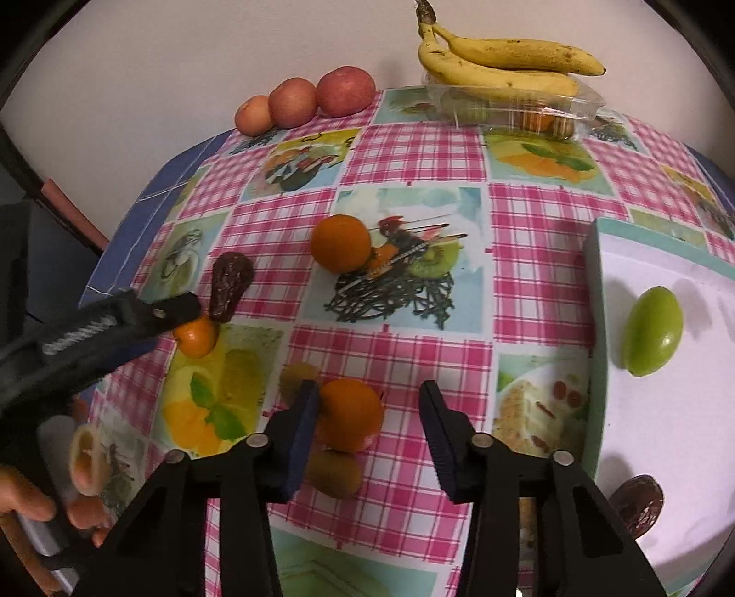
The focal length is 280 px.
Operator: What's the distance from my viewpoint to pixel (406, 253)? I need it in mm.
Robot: 181
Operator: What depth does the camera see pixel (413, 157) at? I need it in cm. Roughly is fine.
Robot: 22
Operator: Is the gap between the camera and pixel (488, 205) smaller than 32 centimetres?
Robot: Yes.
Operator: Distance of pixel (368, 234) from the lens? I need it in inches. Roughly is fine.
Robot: 7
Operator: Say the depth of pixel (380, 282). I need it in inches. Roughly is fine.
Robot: 7
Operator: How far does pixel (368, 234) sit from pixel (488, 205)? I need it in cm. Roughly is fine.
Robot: 9
